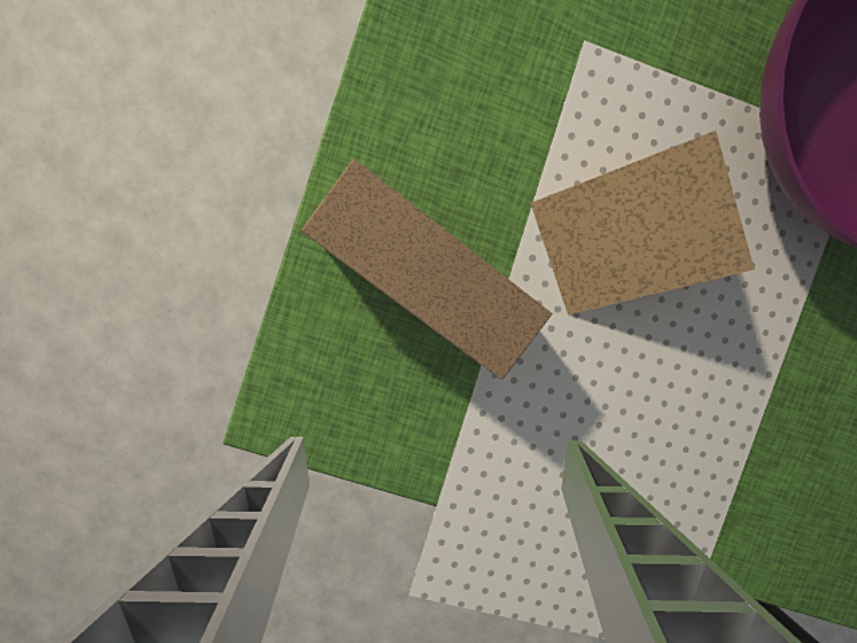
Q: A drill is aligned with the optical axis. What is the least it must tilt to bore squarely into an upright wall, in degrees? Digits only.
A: 82
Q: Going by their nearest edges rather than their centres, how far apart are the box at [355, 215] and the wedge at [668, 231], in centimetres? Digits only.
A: 2.7
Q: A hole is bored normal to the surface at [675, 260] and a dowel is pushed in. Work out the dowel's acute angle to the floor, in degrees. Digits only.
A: 54
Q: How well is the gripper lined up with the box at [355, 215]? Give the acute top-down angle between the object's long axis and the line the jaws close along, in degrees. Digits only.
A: 37
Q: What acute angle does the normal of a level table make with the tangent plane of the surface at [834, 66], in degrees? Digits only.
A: 90
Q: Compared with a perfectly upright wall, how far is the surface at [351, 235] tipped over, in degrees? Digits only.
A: 90
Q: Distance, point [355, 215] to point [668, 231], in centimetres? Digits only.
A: 17.7
